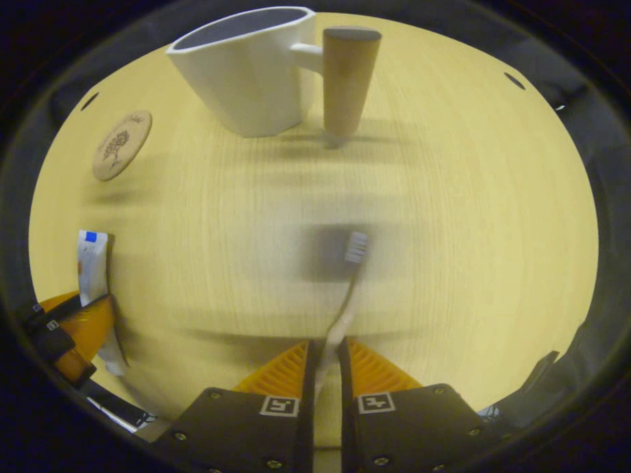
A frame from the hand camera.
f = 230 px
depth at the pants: not in frame
lens-to-surface at column 124, row 241 distance: 15.3 cm
toothbrush position in the image: column 355, row 248
